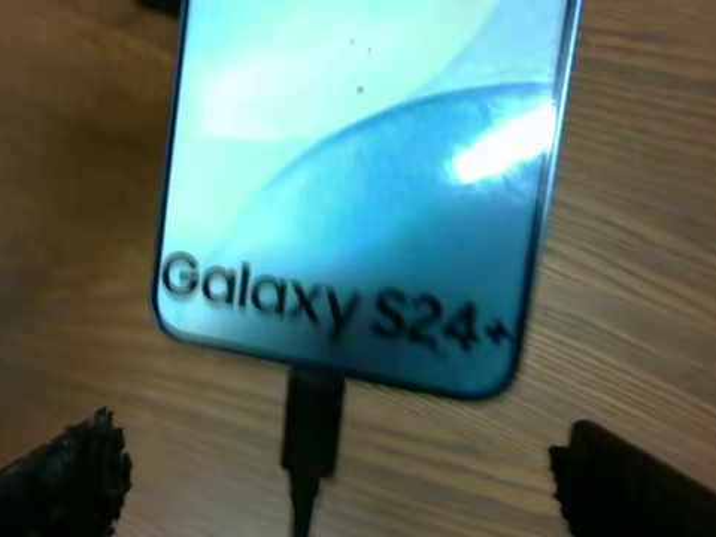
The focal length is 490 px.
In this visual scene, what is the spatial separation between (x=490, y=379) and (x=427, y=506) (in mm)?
220

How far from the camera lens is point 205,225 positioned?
0.095m

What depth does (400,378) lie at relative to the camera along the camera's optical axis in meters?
0.088

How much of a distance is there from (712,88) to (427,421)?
27.0cm

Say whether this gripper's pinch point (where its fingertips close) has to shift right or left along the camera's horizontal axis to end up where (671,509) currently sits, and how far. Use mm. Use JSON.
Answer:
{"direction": "right", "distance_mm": 44}

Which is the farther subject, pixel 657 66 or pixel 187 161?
pixel 657 66

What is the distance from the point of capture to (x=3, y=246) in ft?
1.051

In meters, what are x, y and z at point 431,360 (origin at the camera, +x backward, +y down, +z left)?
(-0.087, 0.016, -0.013)

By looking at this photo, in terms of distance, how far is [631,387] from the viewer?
0.274 m

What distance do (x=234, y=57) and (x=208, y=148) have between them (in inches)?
0.73

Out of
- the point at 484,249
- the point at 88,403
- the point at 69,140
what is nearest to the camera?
the point at 484,249

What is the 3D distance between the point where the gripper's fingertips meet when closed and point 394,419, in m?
0.195

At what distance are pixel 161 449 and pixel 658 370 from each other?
11.54 inches

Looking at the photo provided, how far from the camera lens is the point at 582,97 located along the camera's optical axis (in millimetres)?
306

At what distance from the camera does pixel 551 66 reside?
0.083 meters

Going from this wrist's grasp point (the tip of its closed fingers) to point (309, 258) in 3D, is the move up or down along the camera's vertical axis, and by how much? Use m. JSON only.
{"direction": "up", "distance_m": 0.036}

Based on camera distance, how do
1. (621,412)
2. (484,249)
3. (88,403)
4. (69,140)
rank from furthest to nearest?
(69,140)
(88,403)
(621,412)
(484,249)

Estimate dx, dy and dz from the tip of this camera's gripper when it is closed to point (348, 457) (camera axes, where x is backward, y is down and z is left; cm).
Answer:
(-18.4, 7.4, 0.4)

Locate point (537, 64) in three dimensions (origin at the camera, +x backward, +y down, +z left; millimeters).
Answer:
(-83, -35, -31)

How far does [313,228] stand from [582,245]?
24.5 centimetres

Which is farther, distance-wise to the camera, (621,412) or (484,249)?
(621,412)

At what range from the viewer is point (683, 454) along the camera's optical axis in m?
0.266

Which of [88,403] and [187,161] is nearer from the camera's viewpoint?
[187,161]

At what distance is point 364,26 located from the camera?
0.089 metres

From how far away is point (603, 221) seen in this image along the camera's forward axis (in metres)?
0.291

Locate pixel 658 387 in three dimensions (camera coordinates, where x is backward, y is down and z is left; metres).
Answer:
(-0.273, 0.067, -0.169)
